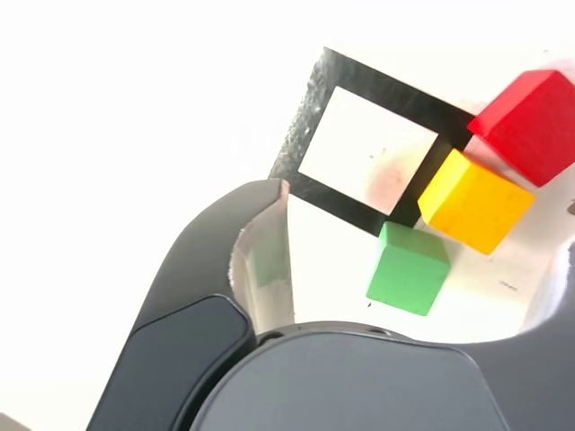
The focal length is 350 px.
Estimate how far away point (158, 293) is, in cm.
7.7
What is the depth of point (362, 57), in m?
0.211
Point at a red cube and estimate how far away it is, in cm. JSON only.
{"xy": [527, 125], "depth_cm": 16.8}
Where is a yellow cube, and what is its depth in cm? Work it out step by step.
Pixel: (468, 202)
Edge pixels: (431, 181), (511, 227)
Size in pixels = sqrt((511 - 431)^2 + (227 - 181)^2) = 92 px
True size ≈ 5.2 cm
Depth = focal length * true size / size in pixels = 350 * 5.2 / 92 = 19.8 cm
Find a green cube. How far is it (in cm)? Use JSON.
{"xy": [414, 267], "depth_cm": 20.9}
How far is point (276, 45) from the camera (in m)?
0.221
